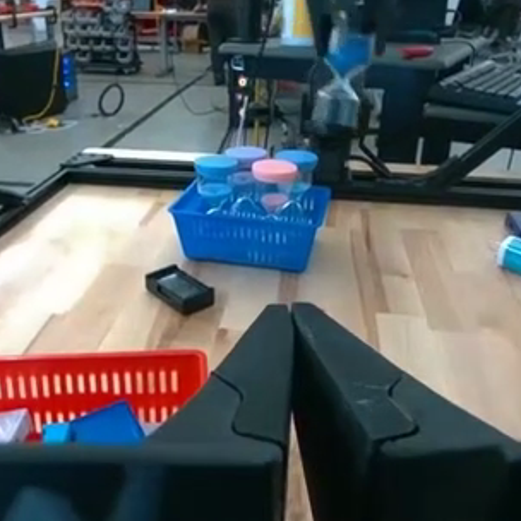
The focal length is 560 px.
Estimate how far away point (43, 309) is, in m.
0.485
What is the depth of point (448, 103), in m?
0.989
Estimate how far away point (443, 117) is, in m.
0.983
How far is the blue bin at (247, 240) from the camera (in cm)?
55.6
